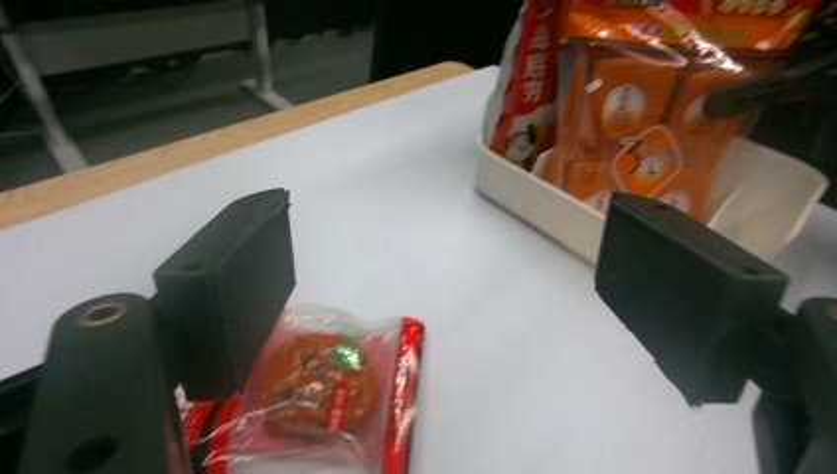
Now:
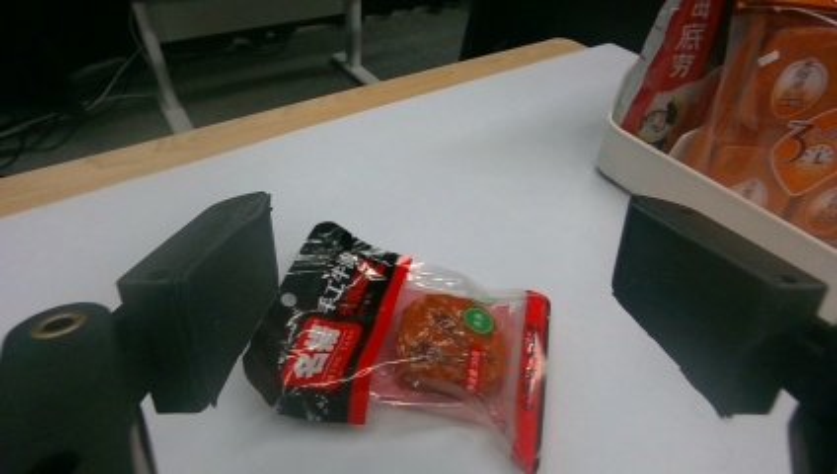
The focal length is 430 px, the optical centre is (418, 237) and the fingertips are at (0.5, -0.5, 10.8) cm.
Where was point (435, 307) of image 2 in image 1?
[304, 347]
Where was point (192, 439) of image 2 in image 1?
out of view
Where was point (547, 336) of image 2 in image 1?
[419, 364]
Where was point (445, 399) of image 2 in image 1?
[309, 444]
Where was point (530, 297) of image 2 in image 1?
[404, 324]
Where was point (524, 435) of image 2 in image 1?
[390, 469]
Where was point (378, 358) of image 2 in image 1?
[237, 411]
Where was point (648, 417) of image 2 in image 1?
[518, 430]
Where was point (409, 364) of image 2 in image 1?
[272, 412]
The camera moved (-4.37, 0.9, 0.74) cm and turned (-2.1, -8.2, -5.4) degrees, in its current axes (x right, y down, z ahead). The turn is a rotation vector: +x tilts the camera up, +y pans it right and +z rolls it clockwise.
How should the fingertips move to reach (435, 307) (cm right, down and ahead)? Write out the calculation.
Match in image 1: (304, 347)
Lens distortion: small
With the camera's turn undone = (304, 347) rotated by (2.1, 8.2, 5.4) degrees = (360, 320)
Parallax in x = 360 - 435 = -75 px
Pixels from centre = 360 - 418 = -58 px
Depth = (focal length · move right - pixels from centre · move ahead) / parallax = (430 · (-4.37) - (-58) · 0.74) / (-75) = (-1879.1 - (-42.92)) / (-75) = -1836.18 / (-75) = 24.5 cm
Right of the camera = (x - centre x) · depth / focal length = (435 - 418) · 24.5 / 430 = 1.0 cm
Down from the camera = (y - centre y) · depth / focal length = (307 - 237) · 24.5 / 430 = 4.0 cm
From the fingertips = (right, down, depth) - fingertips = (1.0, 4.0, 24.5) - (0.5, -0.5, 10.8) = (0.5, 4.5, 13.7) cm
Between the fingers? no
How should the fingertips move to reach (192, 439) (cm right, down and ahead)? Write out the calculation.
Match in image 1: out of view, so can't triangulate
Depth by eye ≈ 19.5 cm
Right of the camera ≈ -10.4 cm
Down from the camera ≈ 9.3 cm
From the fingertips = (right, down, depth) - fingertips = (-10.4, 9.3, 19.5) - (0.5, -0.5, 10.8) = (-10.9, 9.8, 8.7) cm
Between the fingers? no
